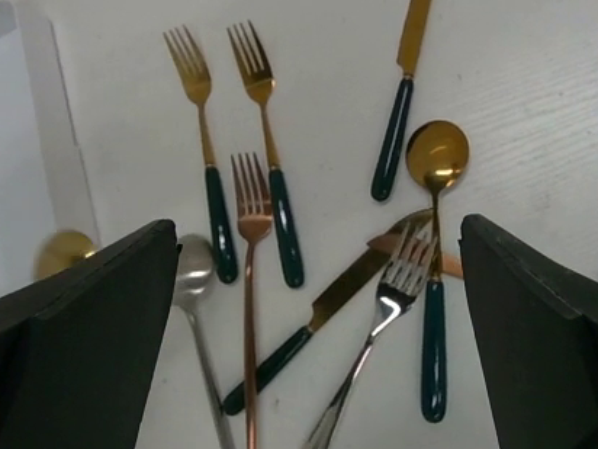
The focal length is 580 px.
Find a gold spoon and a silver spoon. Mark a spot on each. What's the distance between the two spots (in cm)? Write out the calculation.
Gold spoon: pixel (437, 151), depth ≈ 36.5 cm
Silver spoon: pixel (195, 260), depth ≈ 40.6 cm
Offset in the image plane ≈ 18.1 cm
Depth offset = 40.6 - 36.5 = 4.1 cm
Straight-line distance = sqrt(offset in the image plane^2 + depth offset^2) = sqrt(18.1^2 + 4.1^2) = 18.6 cm
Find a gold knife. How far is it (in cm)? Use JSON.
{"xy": [417, 13], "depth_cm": 38.9}
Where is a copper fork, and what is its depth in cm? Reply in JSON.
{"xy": [253, 195], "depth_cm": 40.3}
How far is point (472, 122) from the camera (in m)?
0.367
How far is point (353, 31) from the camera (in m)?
0.401
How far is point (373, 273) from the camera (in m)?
0.369
